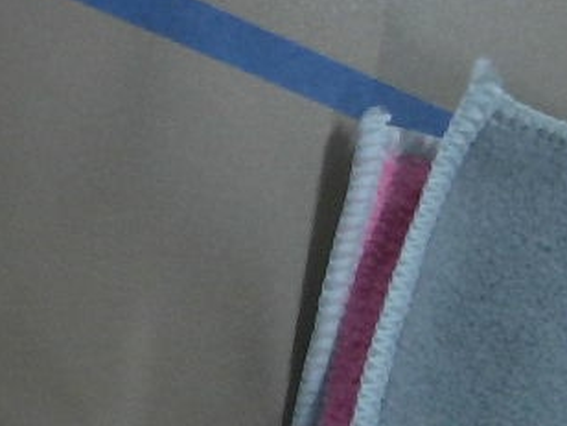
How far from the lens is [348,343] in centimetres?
18.2

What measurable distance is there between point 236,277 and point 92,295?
2.9 centimetres

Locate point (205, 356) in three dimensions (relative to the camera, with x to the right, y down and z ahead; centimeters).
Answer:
(-1.6, 2.9, 17.2)

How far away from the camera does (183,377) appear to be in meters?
0.170

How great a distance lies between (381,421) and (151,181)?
0.071 metres

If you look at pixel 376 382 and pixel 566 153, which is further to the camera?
pixel 566 153

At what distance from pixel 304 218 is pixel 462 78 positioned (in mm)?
52

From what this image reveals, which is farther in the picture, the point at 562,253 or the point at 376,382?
the point at 562,253

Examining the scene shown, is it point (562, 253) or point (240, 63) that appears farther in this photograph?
point (562, 253)

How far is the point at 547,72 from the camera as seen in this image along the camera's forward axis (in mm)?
209

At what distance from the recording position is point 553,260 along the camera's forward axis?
0.674ft

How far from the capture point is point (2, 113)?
15.6 centimetres

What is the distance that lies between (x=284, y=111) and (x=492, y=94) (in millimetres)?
52

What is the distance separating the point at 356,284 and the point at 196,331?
1.41 inches

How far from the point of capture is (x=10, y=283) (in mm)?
157

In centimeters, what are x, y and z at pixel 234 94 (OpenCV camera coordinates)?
(-1.0, -2.4, 17.6)

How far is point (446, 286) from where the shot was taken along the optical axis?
0.193 meters

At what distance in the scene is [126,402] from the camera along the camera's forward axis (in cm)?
16.7

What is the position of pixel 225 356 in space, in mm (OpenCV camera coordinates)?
(-12, 29, 173)

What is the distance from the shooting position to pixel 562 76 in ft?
0.690

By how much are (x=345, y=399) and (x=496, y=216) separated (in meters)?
0.054
